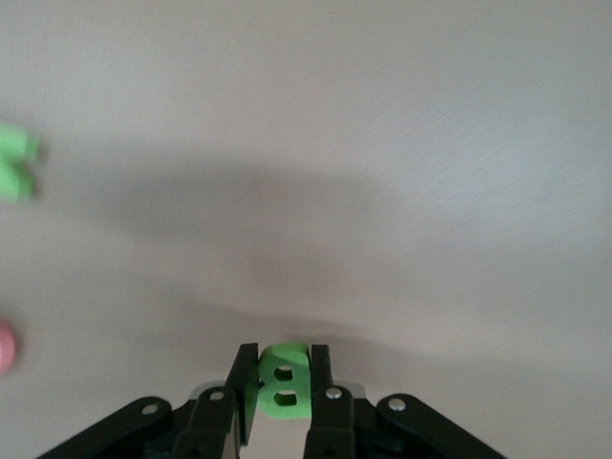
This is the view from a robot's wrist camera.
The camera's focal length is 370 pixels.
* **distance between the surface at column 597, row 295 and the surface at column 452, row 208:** 3.1 in.
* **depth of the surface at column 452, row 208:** 6.7 in.
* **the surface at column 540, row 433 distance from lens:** 7.2 in.
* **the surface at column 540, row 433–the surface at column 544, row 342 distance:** 1.9 in.
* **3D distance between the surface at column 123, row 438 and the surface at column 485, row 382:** 6.3 in.
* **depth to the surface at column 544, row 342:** 6.9 in.
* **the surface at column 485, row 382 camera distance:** 7.1 in.
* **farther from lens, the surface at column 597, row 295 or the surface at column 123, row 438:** The surface at column 597, row 295.
